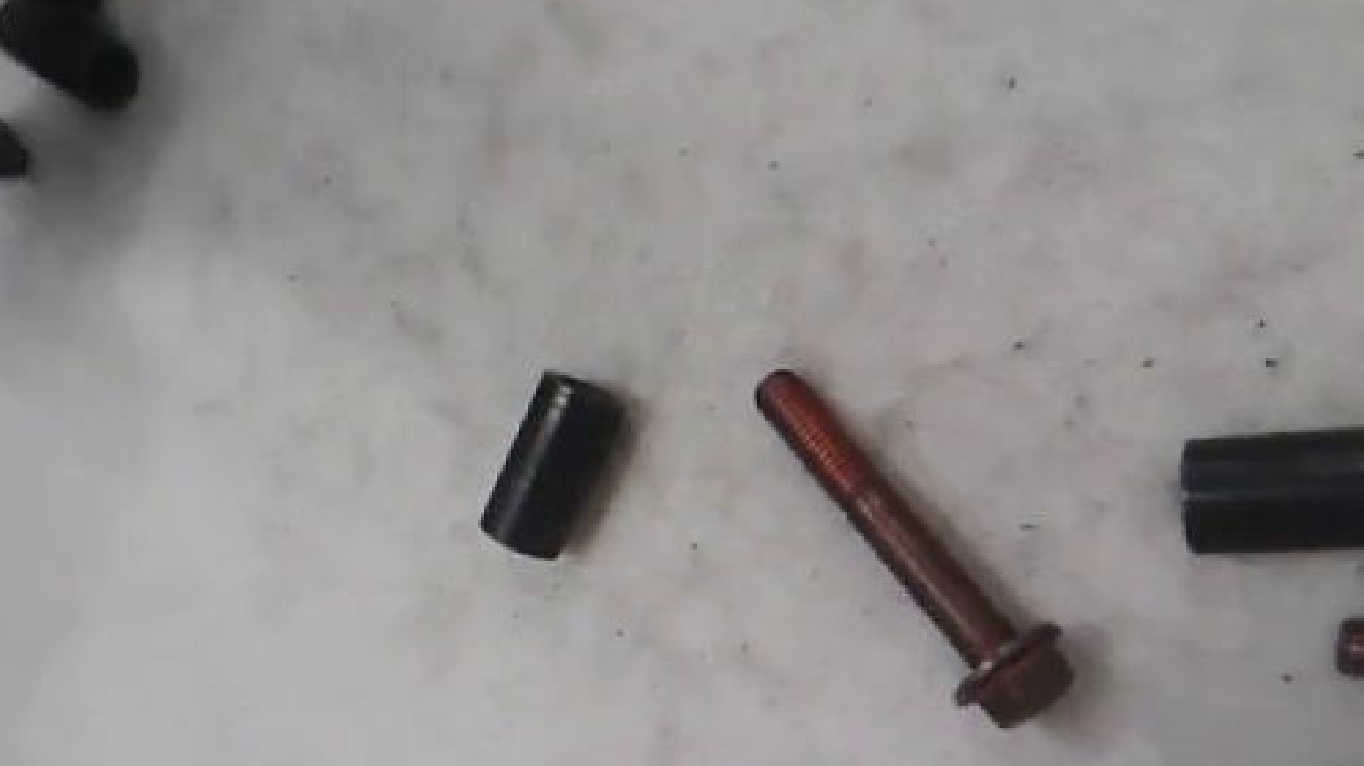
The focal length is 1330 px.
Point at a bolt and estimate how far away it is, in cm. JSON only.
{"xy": [911, 548], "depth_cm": 23.0}
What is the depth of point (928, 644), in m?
0.240
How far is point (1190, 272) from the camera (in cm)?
21.7
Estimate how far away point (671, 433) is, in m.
0.264
